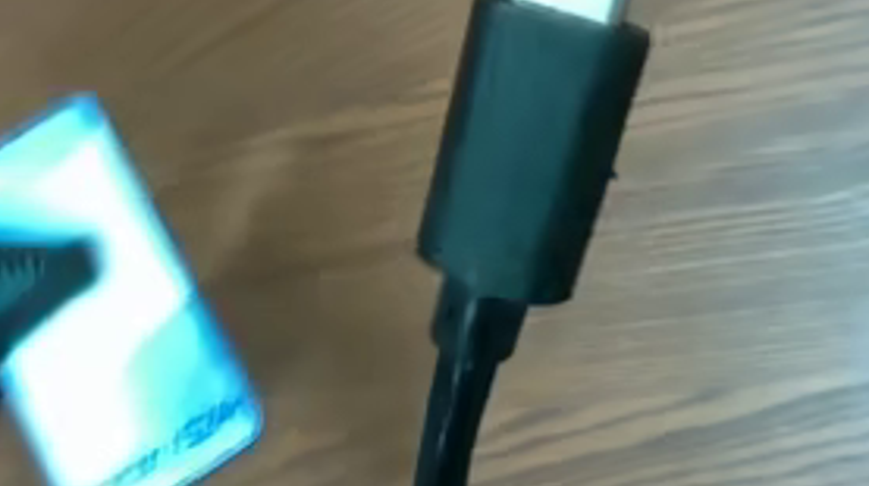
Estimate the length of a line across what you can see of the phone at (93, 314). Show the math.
Real size ≈ 7.3 cm
Endpoints: (3, 364), (182, 267)
Size in pixels = √((182 - 3)² + (364 - 267)²) = 204 px
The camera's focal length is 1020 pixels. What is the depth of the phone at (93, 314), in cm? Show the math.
Distance from the camera = focal length × real size / size in pixels = 1020 × 7.3 / 204 = 36.5 cm
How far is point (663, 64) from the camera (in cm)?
44.3
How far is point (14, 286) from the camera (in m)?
0.36
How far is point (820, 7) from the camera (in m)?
0.41
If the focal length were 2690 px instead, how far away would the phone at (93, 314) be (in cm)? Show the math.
Distance from the camera = focal length × real size / size in pixels = 2690 × 7.3 / 204 = 96.3 cm
